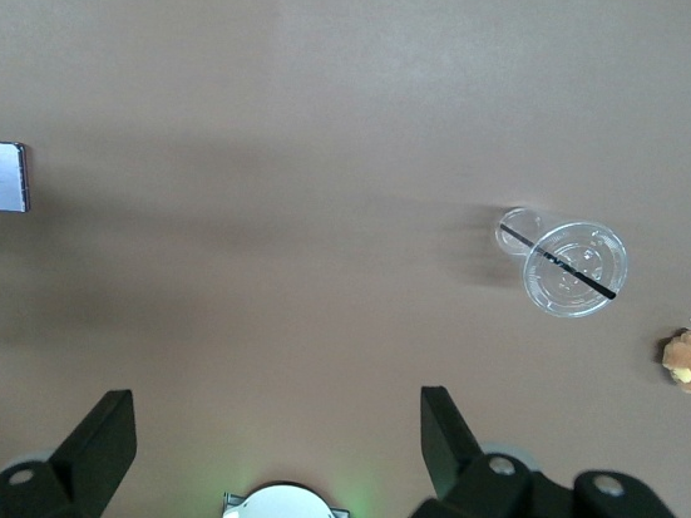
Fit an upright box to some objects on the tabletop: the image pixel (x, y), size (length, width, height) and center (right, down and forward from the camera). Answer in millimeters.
1. clear plastic cup: [572, 269]; [99, 92, 148]; [225, -8, 544] mm

